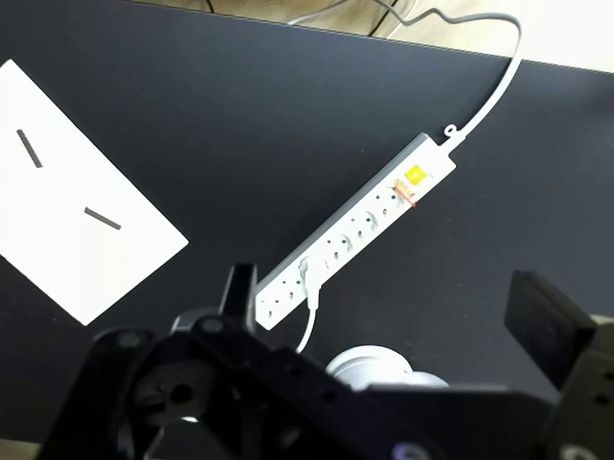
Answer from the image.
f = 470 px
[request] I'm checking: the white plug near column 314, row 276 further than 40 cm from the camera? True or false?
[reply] true
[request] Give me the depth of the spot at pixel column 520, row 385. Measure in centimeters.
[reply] 71.5 cm
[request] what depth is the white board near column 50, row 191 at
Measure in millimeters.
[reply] 600 mm
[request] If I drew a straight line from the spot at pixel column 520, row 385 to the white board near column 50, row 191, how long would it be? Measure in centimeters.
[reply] 72.3 cm
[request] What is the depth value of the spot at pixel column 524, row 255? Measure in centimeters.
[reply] 63.3 cm
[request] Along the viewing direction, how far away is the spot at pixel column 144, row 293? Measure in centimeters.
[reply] 66.0 cm
